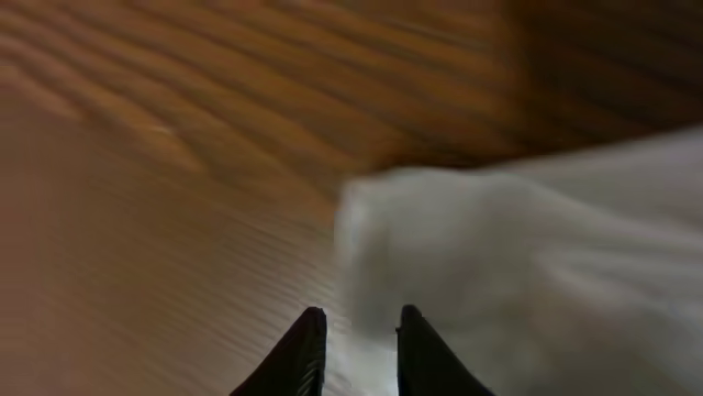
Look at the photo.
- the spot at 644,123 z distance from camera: 0.10 m
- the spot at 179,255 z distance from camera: 0.13 m
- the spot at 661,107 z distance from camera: 0.10 m
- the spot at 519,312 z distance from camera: 0.11 m
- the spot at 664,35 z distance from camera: 0.10 m
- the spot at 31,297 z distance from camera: 0.15 m
